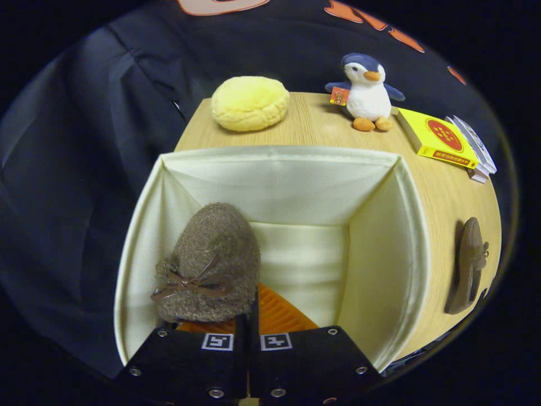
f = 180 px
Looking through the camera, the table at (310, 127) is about 0.374m away.
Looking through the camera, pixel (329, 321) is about 0.196m away.
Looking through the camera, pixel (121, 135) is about 0.464m away.
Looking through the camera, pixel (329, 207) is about 0.201m away.
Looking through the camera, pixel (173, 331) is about 0.056m away.
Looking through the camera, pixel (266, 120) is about 0.318m away.
